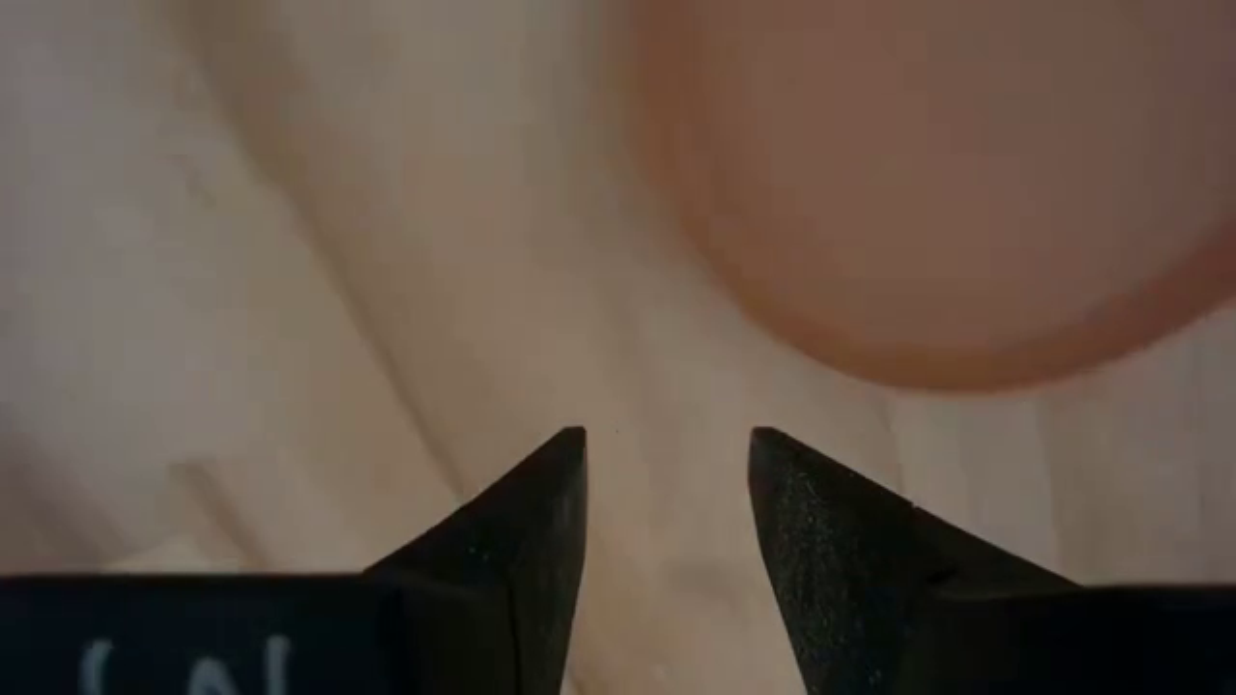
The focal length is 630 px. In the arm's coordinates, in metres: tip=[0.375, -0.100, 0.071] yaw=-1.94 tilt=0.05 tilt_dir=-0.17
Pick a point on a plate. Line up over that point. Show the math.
Plate: at (927, 176)
Where the gripper would land: (661, 346)
Gap right in the image ≈ 0.070 m
Gap up in the image ≈ 0.046 m
Image right, in the arm's axes = (cos(yaw), sin(yaw)) = (cos(-1.94), sin(-1.94)) = (-0.361, -0.933)
Image up, in the arm's axes = (-sin(yaw), cos(yaw)) = (0.933, -0.361)
Move = gap right * image right + gap up * image up = 0.070 * (-0.361, -0.933) + 0.046 * (0.933, -0.361) = (0.018, -0.082) m
Target = tip + move = (0.375, -0.100) + (0.018, -0.082) = (0.393, -0.182) m
Length of the move = sqrt(0.018^2 + (-0.082)^2) = 0.084 m
Lined up to begin with (within 0.02 m)? 0.084 >= 0.02, so no
